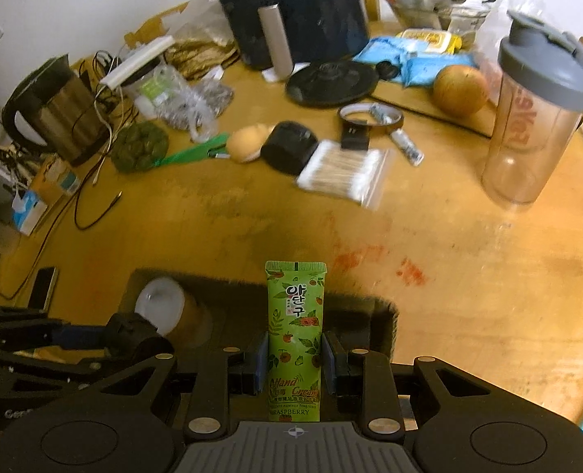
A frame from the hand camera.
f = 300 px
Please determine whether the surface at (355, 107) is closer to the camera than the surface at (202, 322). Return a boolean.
False

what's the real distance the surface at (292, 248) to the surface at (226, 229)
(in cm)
8.8

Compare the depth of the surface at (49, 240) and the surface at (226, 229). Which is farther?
surface at (49, 240)

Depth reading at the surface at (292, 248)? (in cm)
31.8

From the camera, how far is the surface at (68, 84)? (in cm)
47.4

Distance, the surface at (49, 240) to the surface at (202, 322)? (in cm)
46.6

